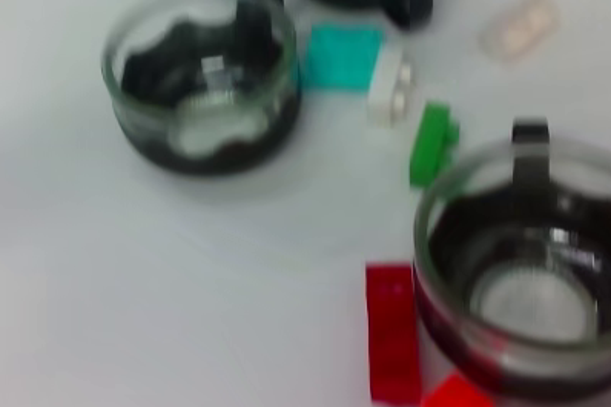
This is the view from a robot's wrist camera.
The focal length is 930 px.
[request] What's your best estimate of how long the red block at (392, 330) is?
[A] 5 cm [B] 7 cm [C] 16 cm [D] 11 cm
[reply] [A]
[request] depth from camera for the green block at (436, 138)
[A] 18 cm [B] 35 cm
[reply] [B]
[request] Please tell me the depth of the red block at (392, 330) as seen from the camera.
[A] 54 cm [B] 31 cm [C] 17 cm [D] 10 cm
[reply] [B]
